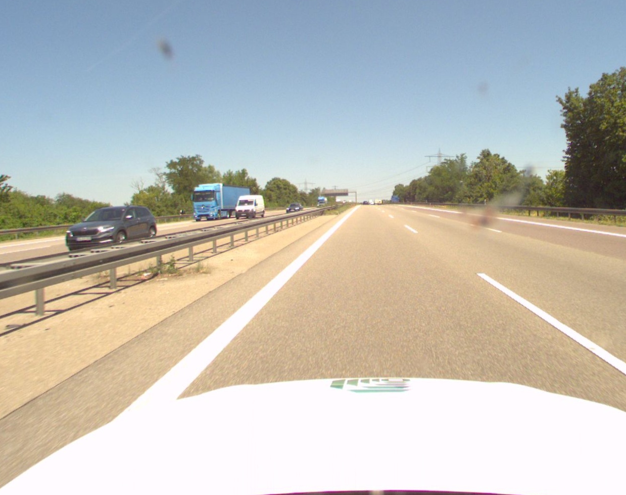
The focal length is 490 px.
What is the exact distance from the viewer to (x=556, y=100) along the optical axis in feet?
114

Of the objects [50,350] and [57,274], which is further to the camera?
[57,274]

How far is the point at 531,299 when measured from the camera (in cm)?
707

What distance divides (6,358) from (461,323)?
4.87 m

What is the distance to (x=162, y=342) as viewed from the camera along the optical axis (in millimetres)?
5650

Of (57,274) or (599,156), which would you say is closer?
(57,274)

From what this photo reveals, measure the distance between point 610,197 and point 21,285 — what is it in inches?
1341

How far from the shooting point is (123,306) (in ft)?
25.2

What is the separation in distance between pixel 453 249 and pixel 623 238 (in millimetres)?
7097

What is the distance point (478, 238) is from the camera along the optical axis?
1783 cm

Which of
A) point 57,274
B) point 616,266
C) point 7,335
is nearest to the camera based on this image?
point 7,335

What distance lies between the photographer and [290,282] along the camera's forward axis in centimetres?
914

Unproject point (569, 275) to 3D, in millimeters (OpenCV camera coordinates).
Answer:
(4923, 537, 9007)

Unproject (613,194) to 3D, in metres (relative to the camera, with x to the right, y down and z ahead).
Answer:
(20.53, -3.51, 31.13)

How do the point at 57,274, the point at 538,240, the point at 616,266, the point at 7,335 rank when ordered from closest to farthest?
1. the point at 7,335
2. the point at 57,274
3. the point at 616,266
4. the point at 538,240

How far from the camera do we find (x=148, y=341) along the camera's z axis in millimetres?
5720

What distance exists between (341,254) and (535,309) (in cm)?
756

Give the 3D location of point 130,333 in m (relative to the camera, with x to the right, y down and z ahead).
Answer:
(-2.07, 0.95, 6.08)

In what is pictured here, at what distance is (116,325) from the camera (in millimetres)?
6566

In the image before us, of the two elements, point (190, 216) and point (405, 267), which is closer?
point (405, 267)

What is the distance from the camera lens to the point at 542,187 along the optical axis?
48.1 metres

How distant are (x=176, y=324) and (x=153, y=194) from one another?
62179 mm

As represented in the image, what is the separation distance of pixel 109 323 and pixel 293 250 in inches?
344
